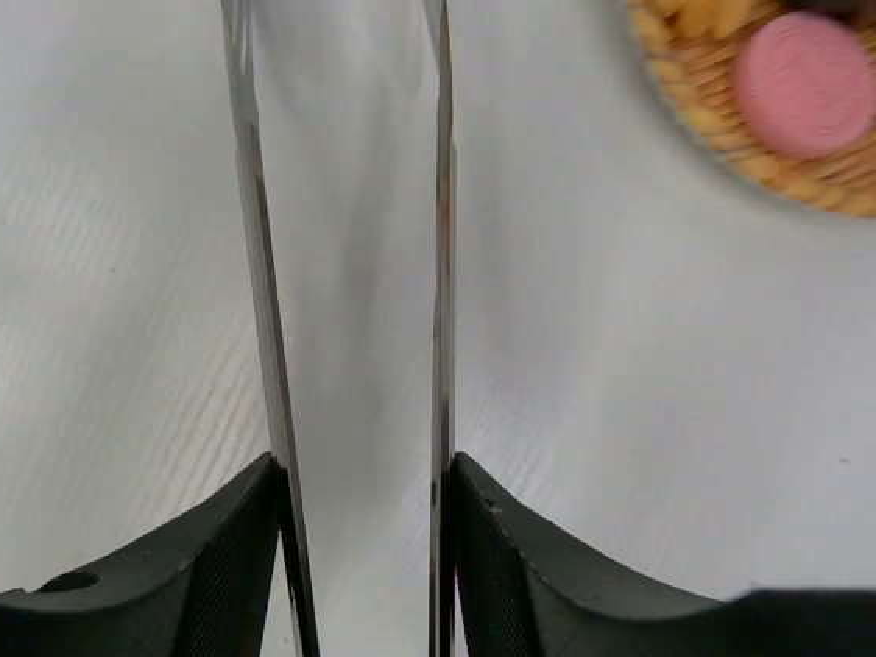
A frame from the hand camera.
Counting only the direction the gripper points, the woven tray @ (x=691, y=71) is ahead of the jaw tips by 10.7 centimetres.
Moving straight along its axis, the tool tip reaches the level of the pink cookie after 10.1 centimetres.
